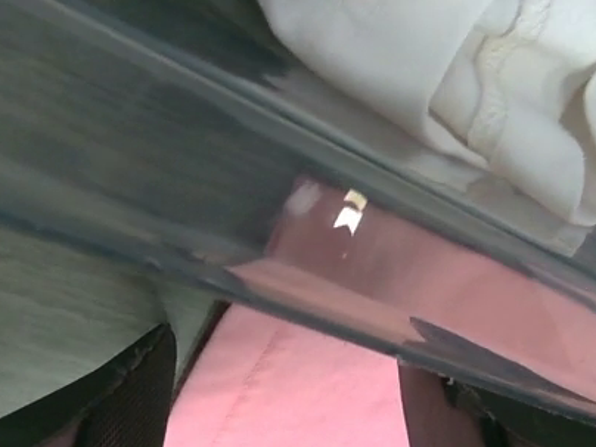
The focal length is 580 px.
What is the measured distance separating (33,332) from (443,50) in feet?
0.382

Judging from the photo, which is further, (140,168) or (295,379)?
(295,379)

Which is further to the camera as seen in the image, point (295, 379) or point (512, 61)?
point (295, 379)

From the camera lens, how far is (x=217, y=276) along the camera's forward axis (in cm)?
15.5

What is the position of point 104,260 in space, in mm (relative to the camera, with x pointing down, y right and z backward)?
(9, -46, -139)

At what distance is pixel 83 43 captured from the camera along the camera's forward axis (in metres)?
0.125

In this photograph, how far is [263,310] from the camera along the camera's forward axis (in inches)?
6.14

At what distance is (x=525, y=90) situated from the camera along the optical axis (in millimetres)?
139

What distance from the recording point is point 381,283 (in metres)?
0.168

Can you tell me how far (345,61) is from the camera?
129 millimetres

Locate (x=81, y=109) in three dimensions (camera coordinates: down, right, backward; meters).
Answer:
(-0.025, -0.048, -0.130)

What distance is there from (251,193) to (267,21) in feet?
0.134

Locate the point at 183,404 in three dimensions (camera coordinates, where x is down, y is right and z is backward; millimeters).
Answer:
(51, -32, -159)

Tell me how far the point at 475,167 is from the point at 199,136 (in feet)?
0.230

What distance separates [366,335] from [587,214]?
7.2 cm

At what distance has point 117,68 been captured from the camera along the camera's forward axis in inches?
5.04

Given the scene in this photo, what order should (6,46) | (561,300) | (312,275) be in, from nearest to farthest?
(6,46) → (312,275) → (561,300)

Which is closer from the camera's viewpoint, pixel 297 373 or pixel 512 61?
pixel 512 61

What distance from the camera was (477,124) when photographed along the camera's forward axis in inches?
5.54

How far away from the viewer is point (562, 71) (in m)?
0.139

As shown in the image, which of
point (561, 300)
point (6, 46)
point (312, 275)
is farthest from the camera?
point (561, 300)

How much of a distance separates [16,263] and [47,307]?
0.013 m

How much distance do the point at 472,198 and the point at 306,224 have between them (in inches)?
1.82
